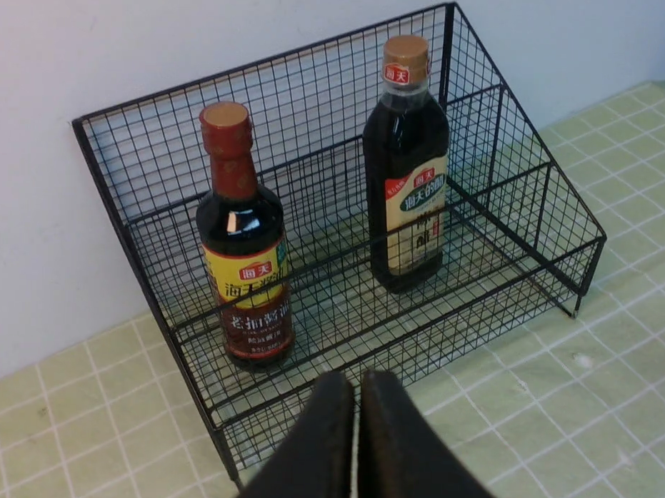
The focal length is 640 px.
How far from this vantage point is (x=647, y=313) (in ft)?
2.068

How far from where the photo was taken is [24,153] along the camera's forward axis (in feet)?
1.556

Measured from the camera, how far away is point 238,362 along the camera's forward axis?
55.2 centimetres

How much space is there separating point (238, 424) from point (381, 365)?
0.141m

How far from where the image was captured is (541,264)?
62.2cm

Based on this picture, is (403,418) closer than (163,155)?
Yes

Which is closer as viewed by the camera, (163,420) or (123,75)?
(123,75)

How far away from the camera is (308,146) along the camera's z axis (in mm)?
616

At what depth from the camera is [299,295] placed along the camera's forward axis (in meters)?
0.666

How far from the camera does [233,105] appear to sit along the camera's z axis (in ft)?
1.334

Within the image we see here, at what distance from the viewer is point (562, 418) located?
0.553 m

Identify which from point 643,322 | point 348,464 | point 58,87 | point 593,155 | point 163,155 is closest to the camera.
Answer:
point 348,464

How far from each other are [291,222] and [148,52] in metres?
0.241

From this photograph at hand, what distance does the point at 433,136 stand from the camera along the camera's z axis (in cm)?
49.8

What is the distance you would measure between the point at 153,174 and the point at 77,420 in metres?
0.233

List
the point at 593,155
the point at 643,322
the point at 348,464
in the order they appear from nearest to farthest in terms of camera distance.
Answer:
the point at 348,464
the point at 643,322
the point at 593,155

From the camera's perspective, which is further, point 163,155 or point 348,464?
point 163,155

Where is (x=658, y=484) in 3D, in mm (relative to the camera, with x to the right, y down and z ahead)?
(259, 187, 507)

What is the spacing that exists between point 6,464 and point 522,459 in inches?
17.11

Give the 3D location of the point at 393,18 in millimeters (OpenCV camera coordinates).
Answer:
(55, -208, 584)

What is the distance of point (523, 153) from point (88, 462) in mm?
606

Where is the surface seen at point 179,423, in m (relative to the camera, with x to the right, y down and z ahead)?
(-0.135, 0.155, 0.572)

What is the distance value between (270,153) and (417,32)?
0.180 m
